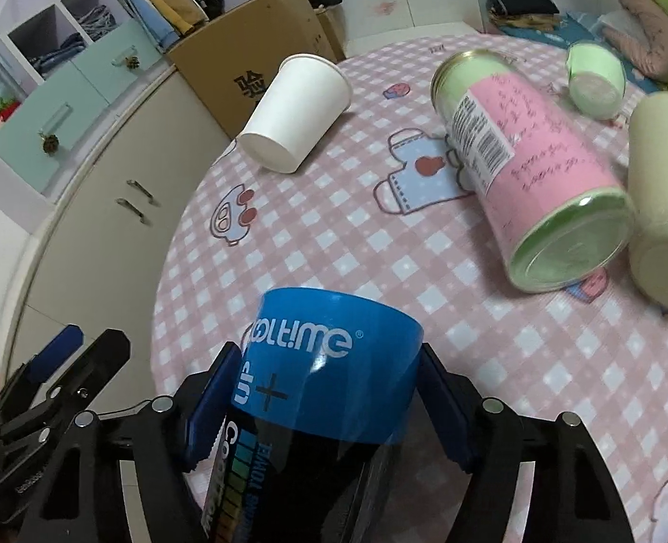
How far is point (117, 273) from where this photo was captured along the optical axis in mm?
592

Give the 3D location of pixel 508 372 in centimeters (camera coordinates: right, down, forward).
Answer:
(7.9, 4.5, 11.1)

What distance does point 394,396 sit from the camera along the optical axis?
3.32 inches

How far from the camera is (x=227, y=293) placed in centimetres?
19.1

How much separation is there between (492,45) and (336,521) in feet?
1.437

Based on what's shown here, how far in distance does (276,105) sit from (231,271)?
0.129m

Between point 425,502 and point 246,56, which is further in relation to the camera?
point 246,56

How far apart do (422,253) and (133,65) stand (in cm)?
112.0

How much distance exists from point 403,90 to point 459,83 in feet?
0.440

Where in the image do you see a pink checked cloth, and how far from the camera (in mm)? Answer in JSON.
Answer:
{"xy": [349, 228], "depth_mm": 181}

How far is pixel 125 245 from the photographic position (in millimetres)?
620

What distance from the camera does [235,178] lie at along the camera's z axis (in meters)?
0.259

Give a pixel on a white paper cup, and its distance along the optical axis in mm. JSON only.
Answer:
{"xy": [296, 109], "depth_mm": 195}

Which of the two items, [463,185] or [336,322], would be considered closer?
[336,322]

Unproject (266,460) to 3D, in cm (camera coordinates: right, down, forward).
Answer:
(-1.9, 5.3, 6.9)

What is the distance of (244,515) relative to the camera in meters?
0.061

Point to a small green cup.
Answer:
[594, 81]

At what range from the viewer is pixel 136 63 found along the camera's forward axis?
644mm

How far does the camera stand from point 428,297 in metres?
0.143

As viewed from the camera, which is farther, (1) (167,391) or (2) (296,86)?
(2) (296,86)
